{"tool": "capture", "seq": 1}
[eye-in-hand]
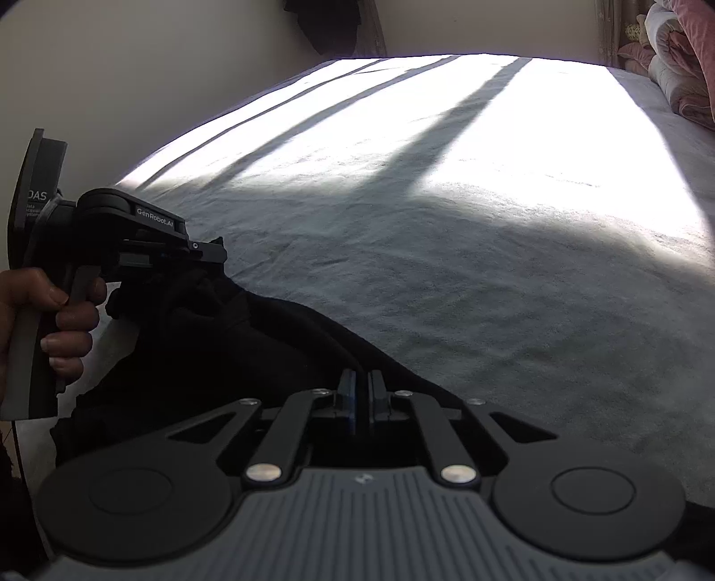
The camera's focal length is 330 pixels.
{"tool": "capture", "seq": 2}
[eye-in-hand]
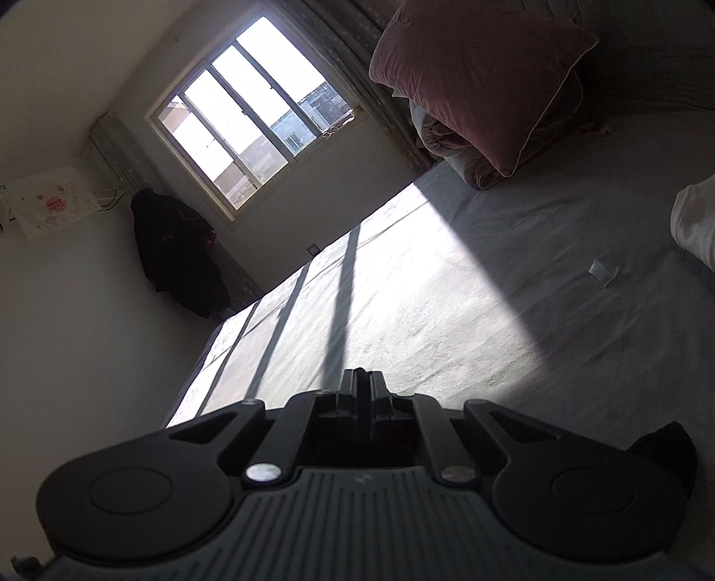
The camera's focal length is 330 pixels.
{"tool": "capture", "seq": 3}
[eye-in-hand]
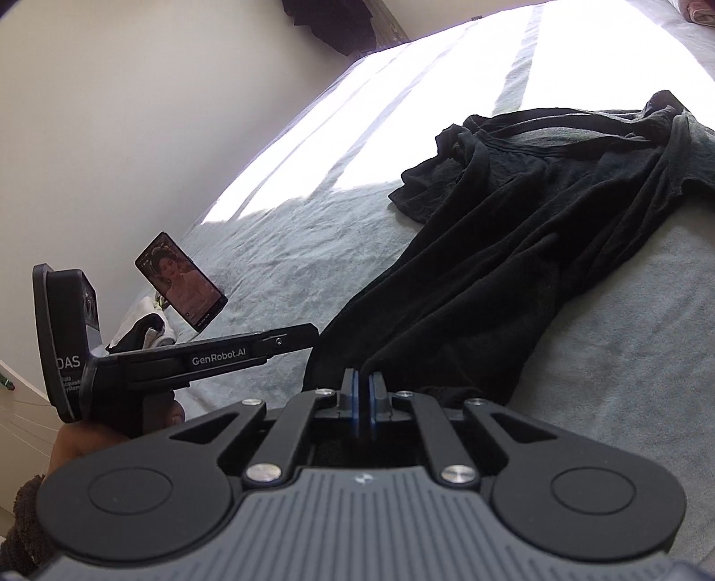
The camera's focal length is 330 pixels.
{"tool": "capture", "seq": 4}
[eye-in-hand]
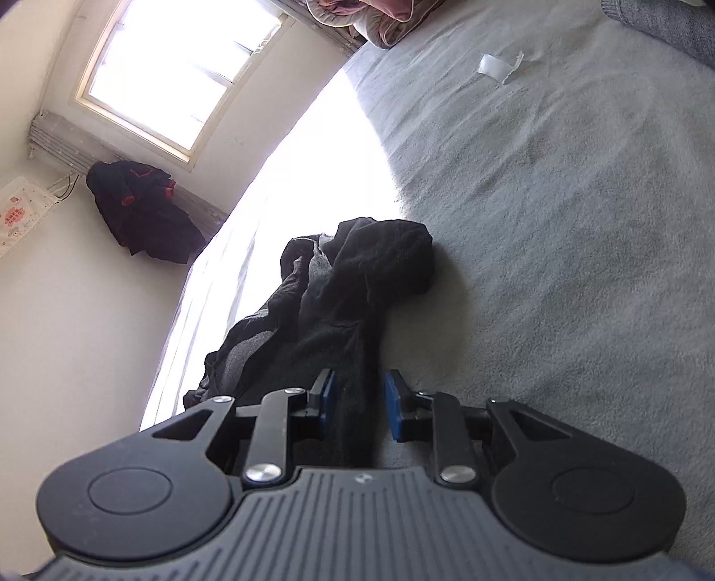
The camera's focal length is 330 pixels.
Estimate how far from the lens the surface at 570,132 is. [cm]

About 13.0 cm

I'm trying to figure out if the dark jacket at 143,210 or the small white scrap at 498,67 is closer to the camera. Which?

The small white scrap

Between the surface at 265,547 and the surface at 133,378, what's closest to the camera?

The surface at 265,547

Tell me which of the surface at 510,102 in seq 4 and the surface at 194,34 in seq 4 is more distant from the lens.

The surface at 194,34 in seq 4

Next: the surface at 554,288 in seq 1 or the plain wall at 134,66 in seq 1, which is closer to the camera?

The surface at 554,288 in seq 1

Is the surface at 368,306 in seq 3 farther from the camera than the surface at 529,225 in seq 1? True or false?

True

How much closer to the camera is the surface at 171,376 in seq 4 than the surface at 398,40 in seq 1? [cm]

117.8 cm

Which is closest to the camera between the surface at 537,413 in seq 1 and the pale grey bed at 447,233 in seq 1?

The surface at 537,413 in seq 1

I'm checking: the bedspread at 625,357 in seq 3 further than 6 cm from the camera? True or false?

True

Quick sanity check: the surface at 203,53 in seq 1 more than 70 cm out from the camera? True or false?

True

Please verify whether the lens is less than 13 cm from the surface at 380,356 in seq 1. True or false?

False

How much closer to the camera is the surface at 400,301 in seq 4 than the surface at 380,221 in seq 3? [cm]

18.8 cm

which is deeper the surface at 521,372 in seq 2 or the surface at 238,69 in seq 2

The surface at 238,69 in seq 2

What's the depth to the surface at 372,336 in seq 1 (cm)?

About 19.2 cm

